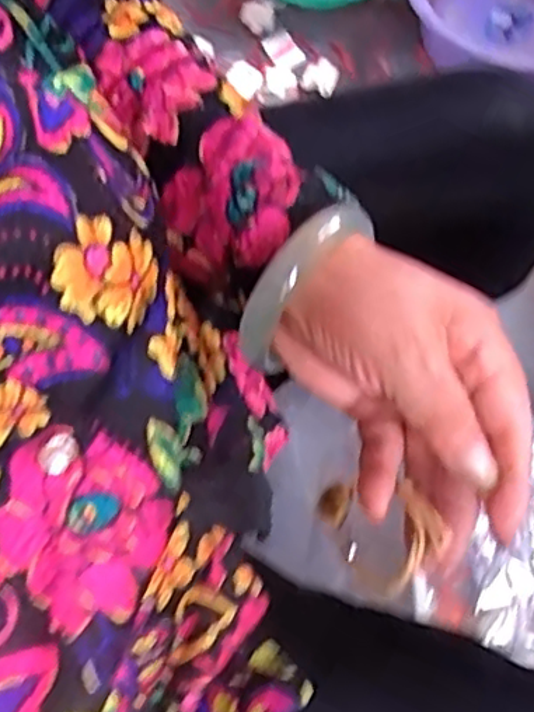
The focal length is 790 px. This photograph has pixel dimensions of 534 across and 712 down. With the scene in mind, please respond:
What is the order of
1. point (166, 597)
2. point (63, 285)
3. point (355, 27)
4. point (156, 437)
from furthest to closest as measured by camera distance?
point (355, 27) → point (166, 597) → point (156, 437) → point (63, 285)

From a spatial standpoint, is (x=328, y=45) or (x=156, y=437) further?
(x=328, y=45)

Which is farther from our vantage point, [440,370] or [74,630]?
[440,370]

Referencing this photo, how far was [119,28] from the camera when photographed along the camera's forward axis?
0.34 metres

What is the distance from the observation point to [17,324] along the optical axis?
226 millimetres

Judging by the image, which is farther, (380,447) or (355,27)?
(355,27)

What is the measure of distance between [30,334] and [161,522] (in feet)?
0.24

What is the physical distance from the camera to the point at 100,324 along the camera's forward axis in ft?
0.83

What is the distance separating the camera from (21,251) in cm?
22.6

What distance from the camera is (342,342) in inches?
11.02

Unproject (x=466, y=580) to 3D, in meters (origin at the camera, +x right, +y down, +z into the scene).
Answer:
(0.169, 0.191, 0.680)

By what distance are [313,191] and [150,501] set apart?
0.14 meters

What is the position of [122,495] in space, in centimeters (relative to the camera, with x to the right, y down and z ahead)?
(-4.4, 4.3, 24.4)

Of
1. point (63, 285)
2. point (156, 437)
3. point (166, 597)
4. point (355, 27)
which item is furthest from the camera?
point (355, 27)

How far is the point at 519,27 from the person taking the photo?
1.03 m

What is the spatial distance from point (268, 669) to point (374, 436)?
5.53 inches

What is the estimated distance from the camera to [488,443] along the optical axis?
11.46 inches

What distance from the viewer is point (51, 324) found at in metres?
0.24

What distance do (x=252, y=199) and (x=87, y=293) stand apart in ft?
0.28

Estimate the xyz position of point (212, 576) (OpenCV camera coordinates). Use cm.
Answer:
(-2.4, 9.8, 35.6)

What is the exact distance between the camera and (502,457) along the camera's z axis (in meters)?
0.29

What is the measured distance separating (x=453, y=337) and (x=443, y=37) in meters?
0.75

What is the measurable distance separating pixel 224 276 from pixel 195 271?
0.03 meters
